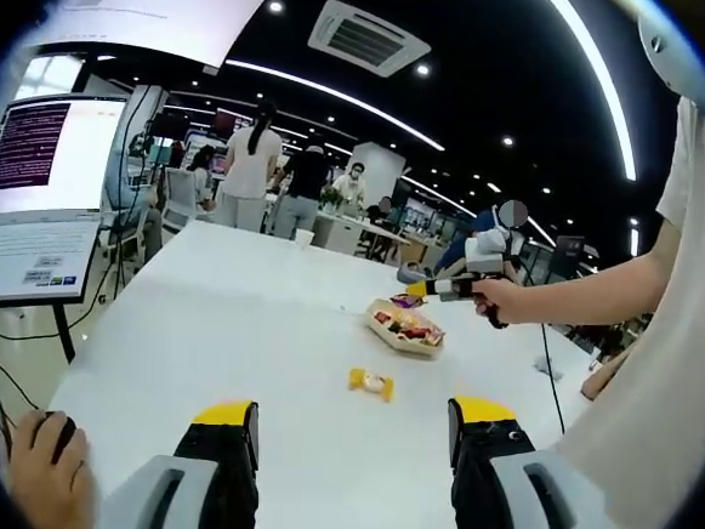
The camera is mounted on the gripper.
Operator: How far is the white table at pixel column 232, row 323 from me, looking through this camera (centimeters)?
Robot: 39.8
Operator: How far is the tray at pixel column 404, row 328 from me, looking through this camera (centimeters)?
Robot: 59.7
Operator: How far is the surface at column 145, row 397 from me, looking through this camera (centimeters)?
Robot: 18.6
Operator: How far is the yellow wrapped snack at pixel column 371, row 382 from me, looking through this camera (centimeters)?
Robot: 35.9
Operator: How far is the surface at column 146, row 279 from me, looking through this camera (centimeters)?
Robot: 39.7
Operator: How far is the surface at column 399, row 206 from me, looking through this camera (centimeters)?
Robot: 430.1
